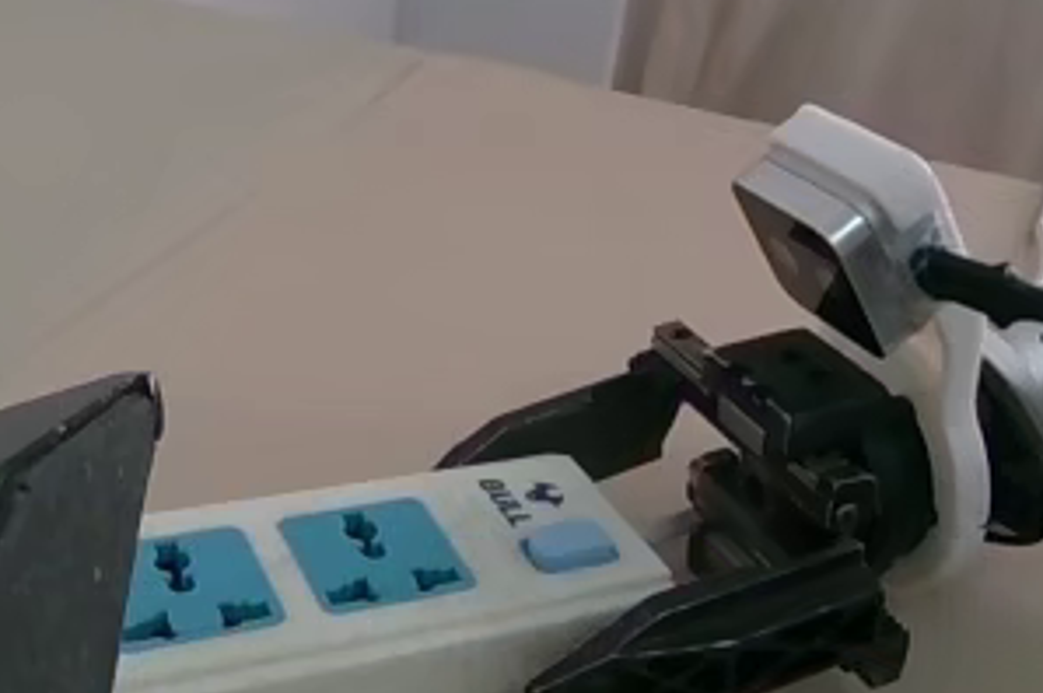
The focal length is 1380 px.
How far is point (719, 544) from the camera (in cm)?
34.0
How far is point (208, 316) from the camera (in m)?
0.469
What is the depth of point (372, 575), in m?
0.297
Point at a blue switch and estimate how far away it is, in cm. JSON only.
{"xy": [568, 544], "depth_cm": 30.9}
